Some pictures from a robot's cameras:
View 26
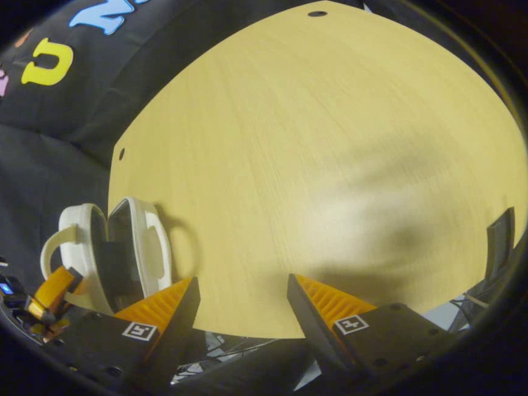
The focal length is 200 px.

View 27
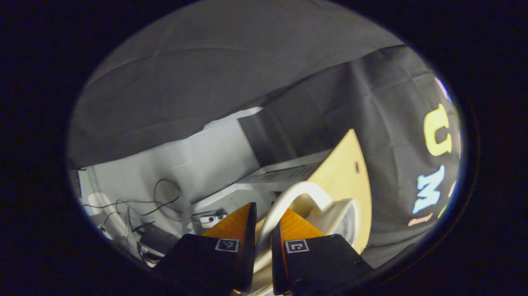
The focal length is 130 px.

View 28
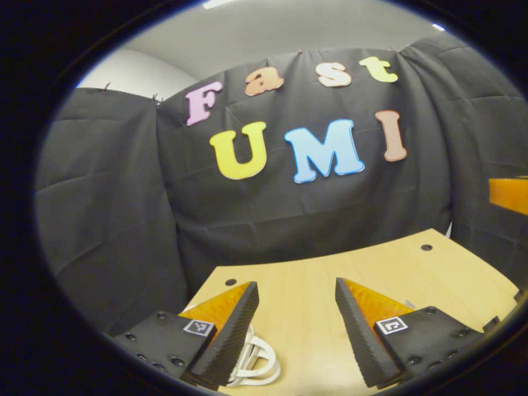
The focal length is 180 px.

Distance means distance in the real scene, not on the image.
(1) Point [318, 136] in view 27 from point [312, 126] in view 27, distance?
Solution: Straight line: 0.090 m.
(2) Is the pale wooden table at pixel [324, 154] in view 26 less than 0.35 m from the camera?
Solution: yes
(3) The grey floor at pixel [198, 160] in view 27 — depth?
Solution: Its depth is about 0.798 m.
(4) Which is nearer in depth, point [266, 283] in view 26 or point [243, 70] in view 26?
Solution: Looks like point [266, 283] in view 26.
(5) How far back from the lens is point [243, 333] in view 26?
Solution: It's 0.234 m away.
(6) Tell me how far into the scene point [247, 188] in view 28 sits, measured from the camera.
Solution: Maybe 1.081 m.
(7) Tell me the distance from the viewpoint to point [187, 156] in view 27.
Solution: That's 0.755 m.
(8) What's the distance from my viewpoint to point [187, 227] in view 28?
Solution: Maybe 1.257 m.
